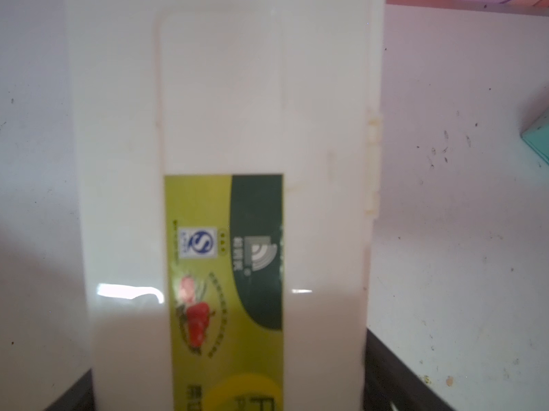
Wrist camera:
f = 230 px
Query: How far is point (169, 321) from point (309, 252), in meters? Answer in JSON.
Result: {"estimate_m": 0.042}
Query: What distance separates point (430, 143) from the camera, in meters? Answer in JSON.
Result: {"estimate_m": 0.278}
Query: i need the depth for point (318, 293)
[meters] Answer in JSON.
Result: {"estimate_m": 0.067}
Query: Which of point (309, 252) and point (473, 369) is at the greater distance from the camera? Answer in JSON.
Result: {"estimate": "point (473, 369)"}
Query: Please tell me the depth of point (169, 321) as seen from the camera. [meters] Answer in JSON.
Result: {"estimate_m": 0.060}
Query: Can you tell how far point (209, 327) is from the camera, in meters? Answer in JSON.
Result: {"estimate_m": 0.062}
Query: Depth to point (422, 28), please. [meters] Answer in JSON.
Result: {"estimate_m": 0.315}
